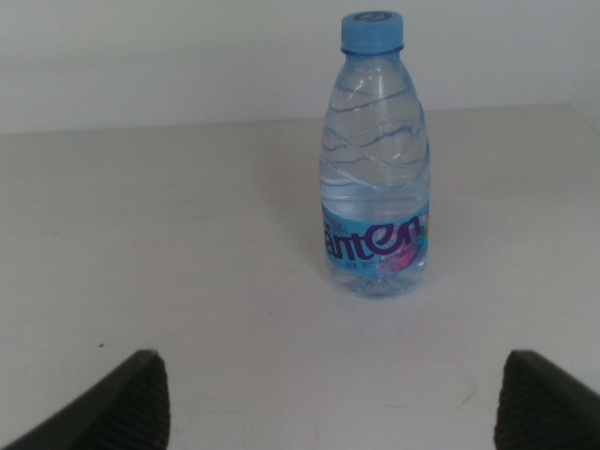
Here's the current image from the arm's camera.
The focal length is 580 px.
Say whether the blue cap at (371, 27) is less than 10 cm from the pincer tips. Write 1 for yes and 0 for no.
Answer:
0
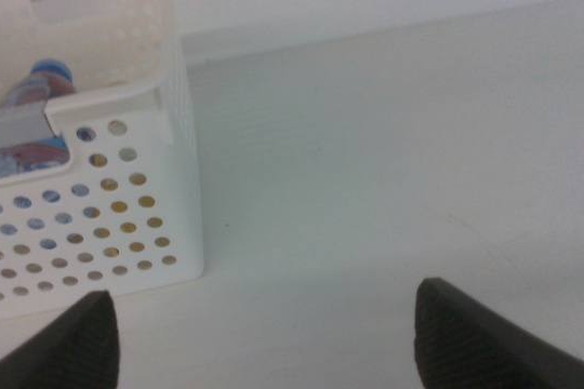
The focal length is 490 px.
Say whether the blue cap at (47, 65) is less than 30 cm from the pincer tips. Write 1 for yes and 0 for no.
Answer:
0
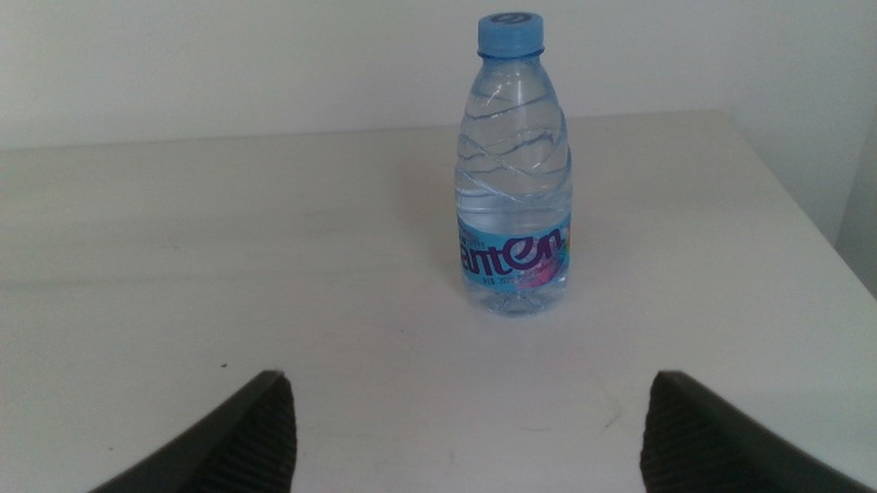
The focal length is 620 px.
Say whether the blue cap at (510, 29) is less than 30 cm from the pincer tips. Write 1 for yes and 0 for no.
Answer:
1
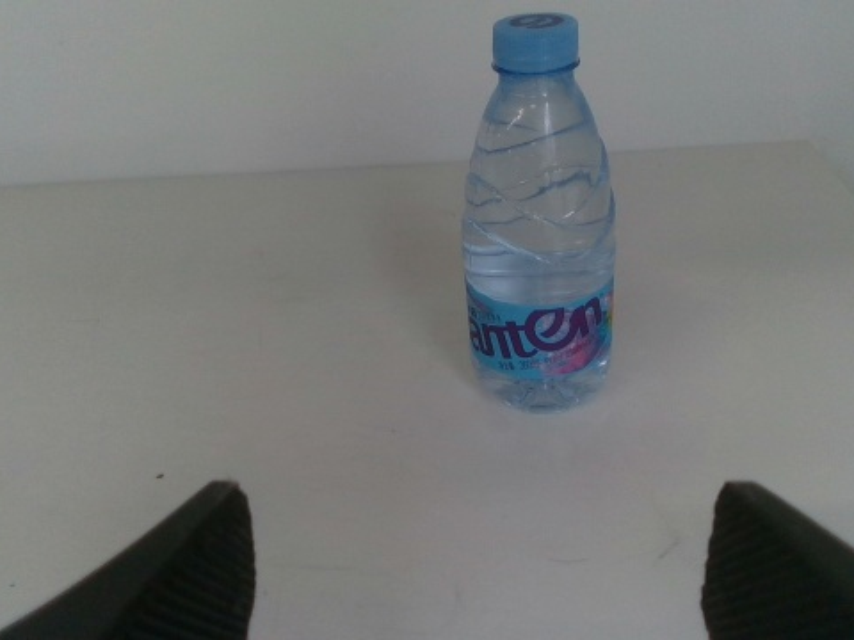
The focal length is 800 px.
Say whether the blue cap at (536, 36) is less than 50 cm from the pincer tips. Write 1 for yes and 0 for no.
Answer:
1
